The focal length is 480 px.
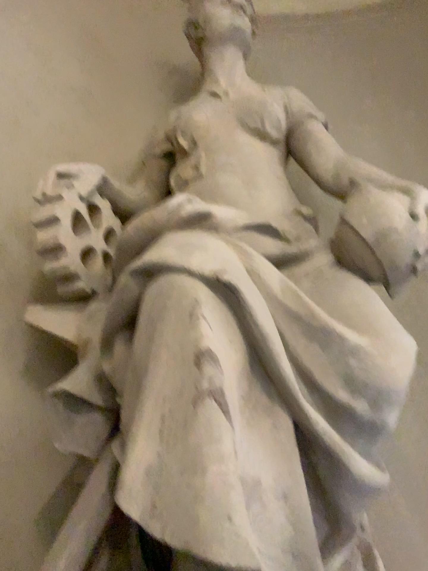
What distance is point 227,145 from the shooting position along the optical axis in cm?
215

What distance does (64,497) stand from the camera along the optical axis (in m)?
2.08

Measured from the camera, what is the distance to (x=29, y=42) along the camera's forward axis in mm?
2623

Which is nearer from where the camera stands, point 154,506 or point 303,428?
point 154,506

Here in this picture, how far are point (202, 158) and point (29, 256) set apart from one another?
95cm

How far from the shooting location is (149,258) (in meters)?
1.22

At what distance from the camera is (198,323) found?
1.05 m

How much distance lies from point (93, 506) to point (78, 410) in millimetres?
297

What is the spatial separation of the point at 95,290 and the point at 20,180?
90 centimetres

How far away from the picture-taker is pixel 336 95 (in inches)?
123

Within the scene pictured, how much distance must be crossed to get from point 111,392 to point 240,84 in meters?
1.62

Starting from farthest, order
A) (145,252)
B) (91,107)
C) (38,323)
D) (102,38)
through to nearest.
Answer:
1. (102,38)
2. (91,107)
3. (38,323)
4. (145,252)

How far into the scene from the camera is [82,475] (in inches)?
84.1

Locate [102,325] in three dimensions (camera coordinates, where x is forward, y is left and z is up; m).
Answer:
(1.40, 0.33, -0.12)

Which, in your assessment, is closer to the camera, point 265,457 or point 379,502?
point 265,457

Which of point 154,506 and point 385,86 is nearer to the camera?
point 154,506

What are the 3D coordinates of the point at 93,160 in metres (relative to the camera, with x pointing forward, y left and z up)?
(2.65, 0.67, 0.69)

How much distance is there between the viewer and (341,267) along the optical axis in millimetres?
1651

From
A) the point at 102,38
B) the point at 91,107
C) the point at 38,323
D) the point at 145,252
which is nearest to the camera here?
the point at 145,252

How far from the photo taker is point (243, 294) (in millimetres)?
1125

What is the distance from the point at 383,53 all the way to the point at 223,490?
3156 millimetres

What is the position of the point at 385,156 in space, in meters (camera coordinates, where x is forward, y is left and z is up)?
(2.86, -1.02, 0.76)

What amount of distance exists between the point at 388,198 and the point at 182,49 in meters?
2.23
